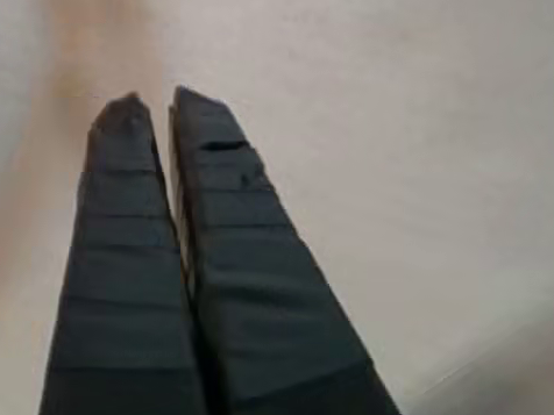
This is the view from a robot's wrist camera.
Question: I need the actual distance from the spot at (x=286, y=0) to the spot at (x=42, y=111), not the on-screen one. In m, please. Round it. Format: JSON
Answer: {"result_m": 0.11}

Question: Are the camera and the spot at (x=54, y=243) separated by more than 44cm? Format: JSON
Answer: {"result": false}

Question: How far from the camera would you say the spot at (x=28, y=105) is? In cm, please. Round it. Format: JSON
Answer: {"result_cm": 26}

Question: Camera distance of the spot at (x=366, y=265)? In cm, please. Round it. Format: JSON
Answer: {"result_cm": 29}

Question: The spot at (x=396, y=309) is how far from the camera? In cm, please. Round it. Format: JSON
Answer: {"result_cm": 29}

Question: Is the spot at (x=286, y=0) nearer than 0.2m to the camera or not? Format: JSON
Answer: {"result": false}

